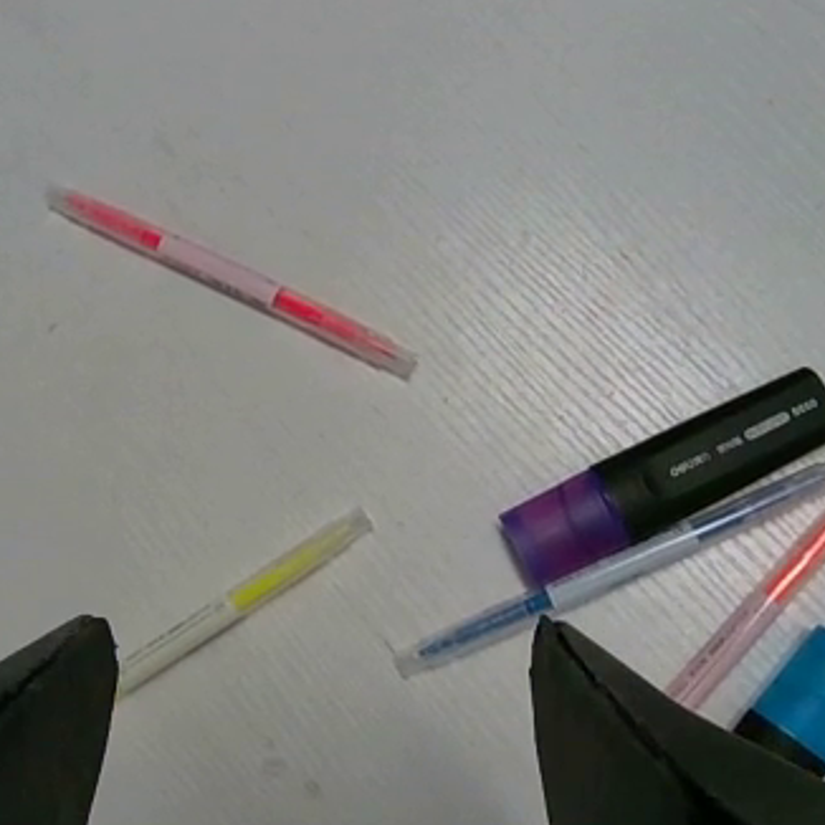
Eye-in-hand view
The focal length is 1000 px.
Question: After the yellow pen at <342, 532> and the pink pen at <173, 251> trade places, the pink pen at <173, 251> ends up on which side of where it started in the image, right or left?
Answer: right

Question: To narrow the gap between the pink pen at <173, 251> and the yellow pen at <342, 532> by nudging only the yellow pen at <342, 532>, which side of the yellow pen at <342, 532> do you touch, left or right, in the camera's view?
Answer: right

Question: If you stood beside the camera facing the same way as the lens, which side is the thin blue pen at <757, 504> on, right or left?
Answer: right

